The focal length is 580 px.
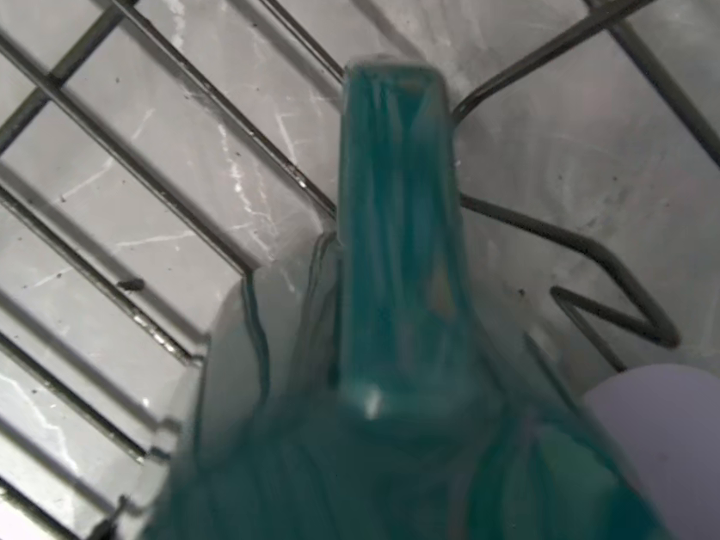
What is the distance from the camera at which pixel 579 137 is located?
0.181 metres

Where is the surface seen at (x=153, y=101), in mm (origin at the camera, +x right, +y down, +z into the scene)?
(-57, -45, 159)

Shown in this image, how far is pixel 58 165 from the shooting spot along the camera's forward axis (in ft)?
0.519

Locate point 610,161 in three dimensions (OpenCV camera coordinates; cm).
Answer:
(8.1, -3.3, 18.3)

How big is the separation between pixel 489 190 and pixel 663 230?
6.2 centimetres

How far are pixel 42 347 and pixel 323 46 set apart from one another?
0.369 feet

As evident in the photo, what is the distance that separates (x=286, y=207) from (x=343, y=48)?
1.84 inches

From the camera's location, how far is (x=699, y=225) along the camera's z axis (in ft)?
0.628

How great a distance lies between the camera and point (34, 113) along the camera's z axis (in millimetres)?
155

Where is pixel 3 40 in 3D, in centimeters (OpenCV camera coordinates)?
(-8.5, -5.2, 13.7)

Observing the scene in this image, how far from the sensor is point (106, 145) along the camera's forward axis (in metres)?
0.158

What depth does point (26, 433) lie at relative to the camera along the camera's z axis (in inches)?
6.62

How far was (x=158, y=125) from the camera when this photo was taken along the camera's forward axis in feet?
0.527

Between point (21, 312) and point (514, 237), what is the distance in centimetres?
14.5

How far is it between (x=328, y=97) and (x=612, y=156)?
0.093 m

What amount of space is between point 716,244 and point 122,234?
7.46 inches

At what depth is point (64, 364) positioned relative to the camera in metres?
0.167

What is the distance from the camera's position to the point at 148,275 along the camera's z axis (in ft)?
0.546
